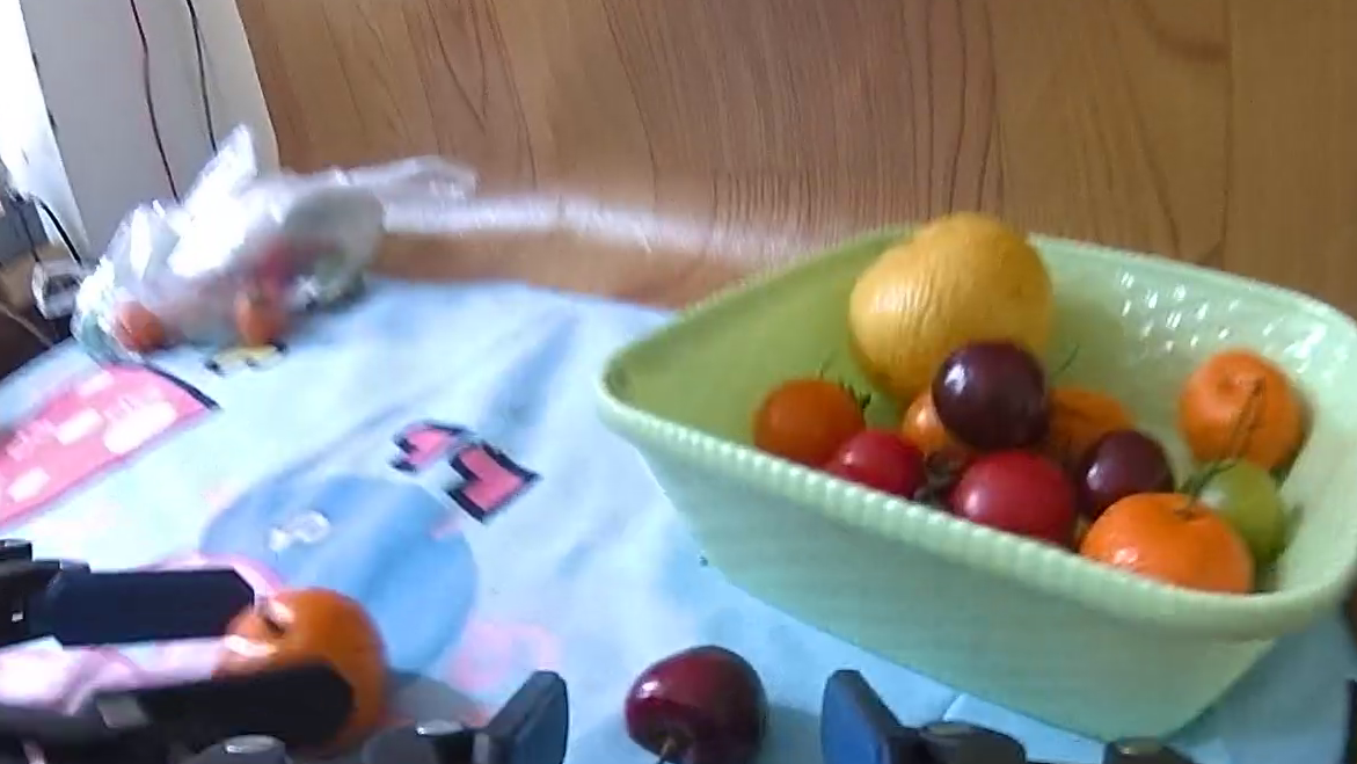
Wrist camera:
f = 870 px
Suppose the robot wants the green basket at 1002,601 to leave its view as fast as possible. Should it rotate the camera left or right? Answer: left
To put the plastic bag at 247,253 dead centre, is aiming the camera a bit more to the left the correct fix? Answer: yes
